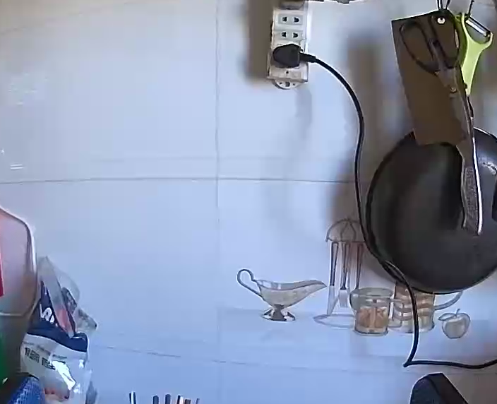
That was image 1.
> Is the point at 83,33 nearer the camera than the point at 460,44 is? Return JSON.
{"value": false}
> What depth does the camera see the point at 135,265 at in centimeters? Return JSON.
{"value_cm": 68.1}
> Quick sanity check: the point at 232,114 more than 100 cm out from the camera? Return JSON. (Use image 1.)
{"value": false}
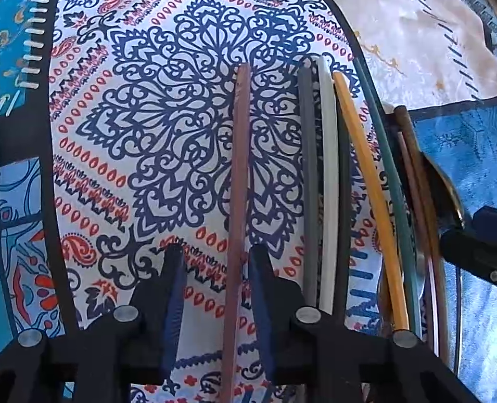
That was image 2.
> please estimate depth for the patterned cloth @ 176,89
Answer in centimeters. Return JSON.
{"value_cm": 14.2}
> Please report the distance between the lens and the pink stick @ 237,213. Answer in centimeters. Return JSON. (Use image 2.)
{"value_cm": 13.4}
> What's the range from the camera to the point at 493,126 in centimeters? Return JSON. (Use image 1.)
{"value_cm": 56.8}
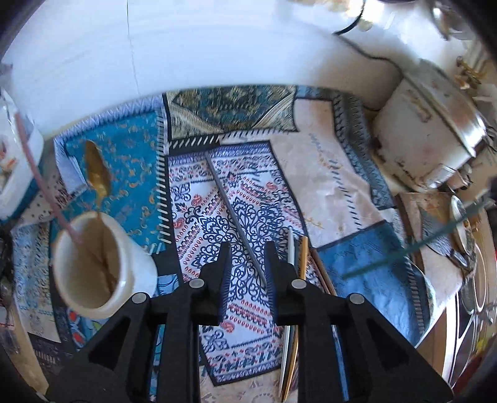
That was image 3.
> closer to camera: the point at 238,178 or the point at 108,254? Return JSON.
{"value": "point at 108,254"}
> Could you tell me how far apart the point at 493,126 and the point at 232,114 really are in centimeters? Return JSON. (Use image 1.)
{"value_cm": 38.9}
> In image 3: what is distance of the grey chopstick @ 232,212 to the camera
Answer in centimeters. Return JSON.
{"value_cm": 24.6}
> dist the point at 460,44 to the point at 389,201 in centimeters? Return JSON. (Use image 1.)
{"value_cm": 23.1}
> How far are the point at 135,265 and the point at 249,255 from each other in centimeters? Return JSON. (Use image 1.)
{"value_cm": 18.7}
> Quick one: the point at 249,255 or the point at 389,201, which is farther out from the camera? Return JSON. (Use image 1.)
{"value": "point at 249,255"}
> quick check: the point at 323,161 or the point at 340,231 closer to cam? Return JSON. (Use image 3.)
{"value": "point at 340,231"}
